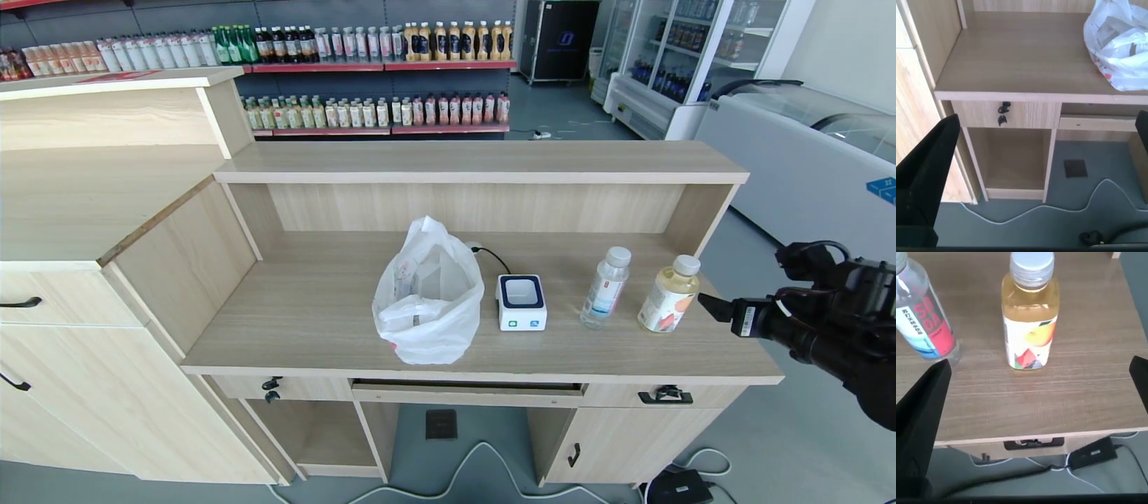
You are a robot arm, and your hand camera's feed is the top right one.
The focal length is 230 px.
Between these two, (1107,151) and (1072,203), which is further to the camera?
(1107,151)

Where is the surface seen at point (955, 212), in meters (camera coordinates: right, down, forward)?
(-0.289, 0.377, 0.992)

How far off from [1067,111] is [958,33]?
40.2 centimetres

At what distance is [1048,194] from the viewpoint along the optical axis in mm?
1039

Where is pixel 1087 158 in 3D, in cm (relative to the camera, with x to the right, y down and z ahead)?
(33.8, 16.6, 115.2)

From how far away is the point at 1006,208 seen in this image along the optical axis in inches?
39.45

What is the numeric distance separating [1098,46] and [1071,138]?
0.73 meters

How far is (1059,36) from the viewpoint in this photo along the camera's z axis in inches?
27.61

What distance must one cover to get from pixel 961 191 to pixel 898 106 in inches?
17.50

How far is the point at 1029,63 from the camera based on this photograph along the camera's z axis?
1.995 ft

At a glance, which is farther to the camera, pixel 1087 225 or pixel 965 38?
pixel 1087 225

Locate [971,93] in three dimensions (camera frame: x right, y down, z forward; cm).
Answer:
(-11.4, -7.5, 53.2)

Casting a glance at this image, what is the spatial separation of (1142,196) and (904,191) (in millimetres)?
1164

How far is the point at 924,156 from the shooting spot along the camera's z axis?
98mm

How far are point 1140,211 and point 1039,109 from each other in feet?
2.48

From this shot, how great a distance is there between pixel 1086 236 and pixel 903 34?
0.93 metres

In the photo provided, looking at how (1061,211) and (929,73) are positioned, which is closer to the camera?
(929,73)

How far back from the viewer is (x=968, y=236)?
0.93 m

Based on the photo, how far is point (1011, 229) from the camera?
948 millimetres

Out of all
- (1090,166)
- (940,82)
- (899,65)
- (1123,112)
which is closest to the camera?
(899,65)

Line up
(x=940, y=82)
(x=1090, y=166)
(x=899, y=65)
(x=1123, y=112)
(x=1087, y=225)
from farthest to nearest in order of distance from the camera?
(x=1090, y=166) > (x=1087, y=225) > (x=1123, y=112) > (x=940, y=82) > (x=899, y=65)

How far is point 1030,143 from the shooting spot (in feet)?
3.56

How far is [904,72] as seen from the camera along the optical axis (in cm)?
49.5
